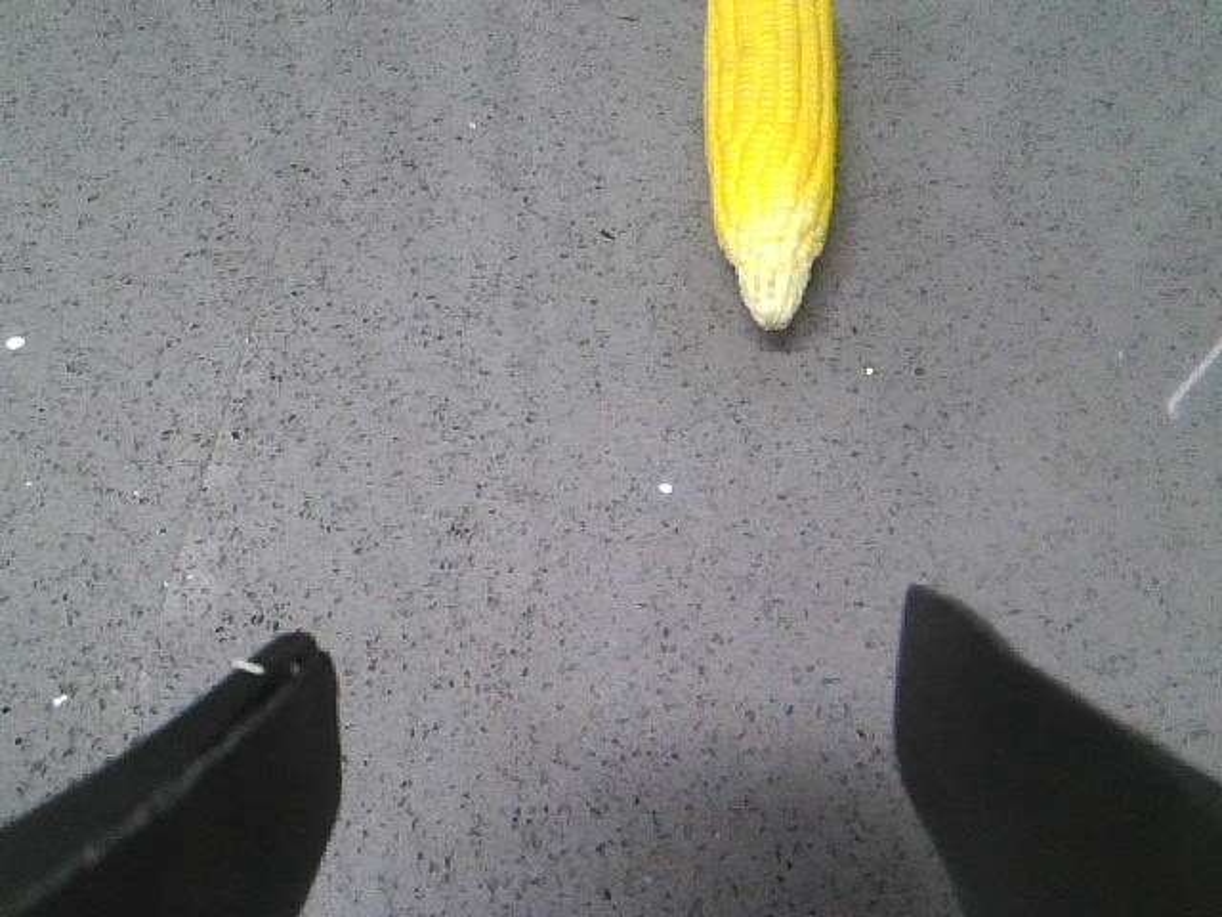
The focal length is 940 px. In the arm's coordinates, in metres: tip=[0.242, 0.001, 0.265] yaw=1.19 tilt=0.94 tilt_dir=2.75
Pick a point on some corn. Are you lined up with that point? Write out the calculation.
Corn: pixel (770, 48)
Where the gripper would land if lowered straight down: (626, 885)
Offset right in the image ≈ 0.060 m
Offset up in the image ≈ 0.274 m
Image right, in the arm's axes = (cos(yaw), sin(yaw)) = (cos(1.19), sin(1.19)) = (0.372, 0.928)
Image up, in the arm's axes = (-sin(yaw), cos(yaw)) = (-0.928, 0.372)
Move = offset right × image right + offset up × image up = 0.060 × (0.372, 0.928) + 0.274 × (-0.928, 0.372) = (-0.232, 0.158) m
Target = tip + move = (0.242, 0.001) + (-0.232, 0.158) = (0.010, 0.159) m
Distance to move = √((-0.232)² + 0.158²) = 0.281 m
Lined up (within 0.02 m)? 0.281 ≥ 0.02, so no
